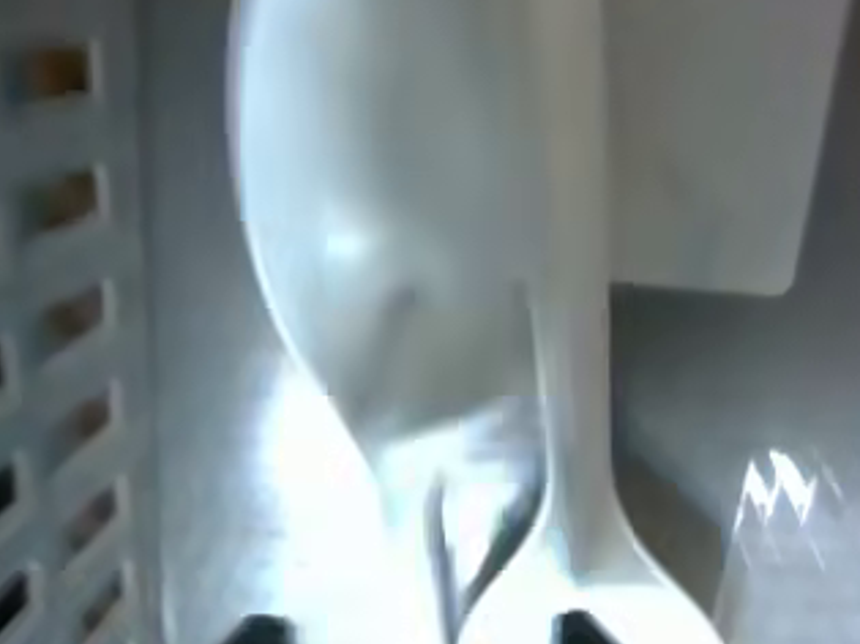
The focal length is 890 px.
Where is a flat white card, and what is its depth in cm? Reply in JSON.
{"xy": [727, 118], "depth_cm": 9.9}
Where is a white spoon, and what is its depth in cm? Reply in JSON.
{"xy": [359, 255], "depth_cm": 10.6}
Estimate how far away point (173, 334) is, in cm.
11.7
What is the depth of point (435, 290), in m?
0.107
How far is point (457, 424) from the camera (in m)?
0.115
